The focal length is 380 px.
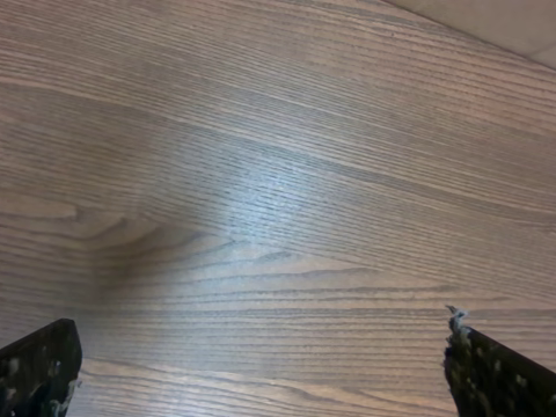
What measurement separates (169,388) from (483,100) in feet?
1.395

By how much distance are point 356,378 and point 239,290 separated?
15.3cm

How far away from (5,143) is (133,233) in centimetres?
12.1

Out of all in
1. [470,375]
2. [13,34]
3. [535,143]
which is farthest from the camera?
[535,143]

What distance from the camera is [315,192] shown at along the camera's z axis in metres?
0.359

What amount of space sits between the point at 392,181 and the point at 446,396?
242mm

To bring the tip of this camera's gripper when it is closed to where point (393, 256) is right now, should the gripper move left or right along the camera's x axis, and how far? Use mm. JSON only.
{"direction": "right", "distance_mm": 119}

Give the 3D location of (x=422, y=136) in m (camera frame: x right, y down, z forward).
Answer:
(0.147, -0.074, 0.386)

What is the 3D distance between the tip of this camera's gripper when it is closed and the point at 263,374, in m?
0.285

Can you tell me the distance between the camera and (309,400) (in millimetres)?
366

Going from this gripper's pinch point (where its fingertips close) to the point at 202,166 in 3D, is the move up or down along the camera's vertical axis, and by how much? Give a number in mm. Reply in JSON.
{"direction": "up", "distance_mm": 71}

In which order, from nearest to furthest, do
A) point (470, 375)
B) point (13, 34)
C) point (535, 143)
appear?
point (470, 375) → point (13, 34) → point (535, 143)

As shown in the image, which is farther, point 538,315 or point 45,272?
point 538,315

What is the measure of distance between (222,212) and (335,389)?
0.684 feet

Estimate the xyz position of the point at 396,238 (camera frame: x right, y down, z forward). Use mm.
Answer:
(120, 30, 383)

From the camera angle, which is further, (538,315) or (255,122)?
(538,315)

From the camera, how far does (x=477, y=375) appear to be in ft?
0.271

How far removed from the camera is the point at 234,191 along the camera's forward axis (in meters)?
0.339

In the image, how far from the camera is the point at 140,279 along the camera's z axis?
320 millimetres

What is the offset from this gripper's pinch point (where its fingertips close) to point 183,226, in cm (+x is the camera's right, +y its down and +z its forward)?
(-8.0, -1.8, 23.3)

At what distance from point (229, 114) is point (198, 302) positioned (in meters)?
0.171

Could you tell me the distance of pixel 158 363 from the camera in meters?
0.327

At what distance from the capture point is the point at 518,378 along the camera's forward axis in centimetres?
7.0

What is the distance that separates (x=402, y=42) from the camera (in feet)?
1.235

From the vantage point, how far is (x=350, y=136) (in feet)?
1.201

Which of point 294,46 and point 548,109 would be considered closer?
point 294,46

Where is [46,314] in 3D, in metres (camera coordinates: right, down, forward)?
(-0.190, 0.087, 0.302)
